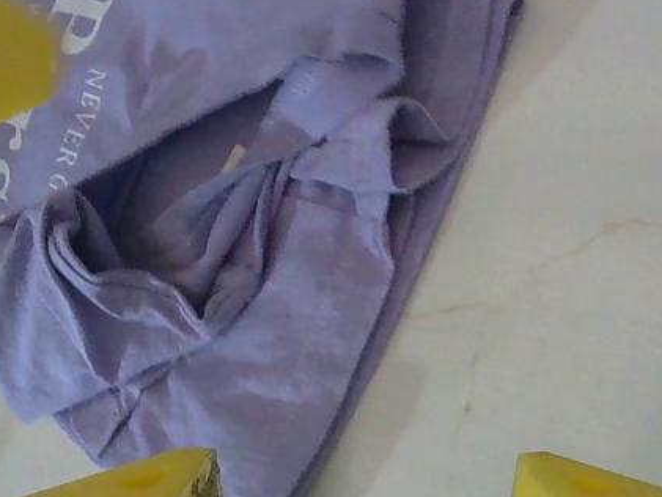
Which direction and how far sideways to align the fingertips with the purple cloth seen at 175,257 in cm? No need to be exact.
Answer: left 8 cm
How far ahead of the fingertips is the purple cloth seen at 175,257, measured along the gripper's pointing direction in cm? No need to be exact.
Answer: 16 cm
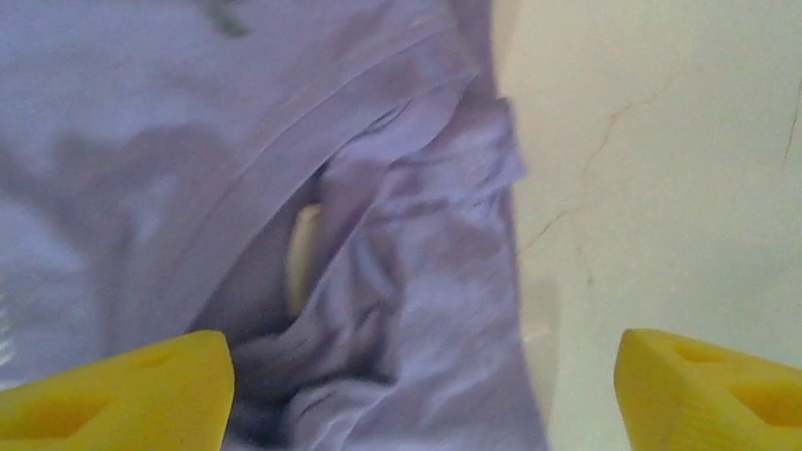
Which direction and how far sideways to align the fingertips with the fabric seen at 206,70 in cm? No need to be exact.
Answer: left 7 cm
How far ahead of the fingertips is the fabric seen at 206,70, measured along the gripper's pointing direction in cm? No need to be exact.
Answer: 9 cm
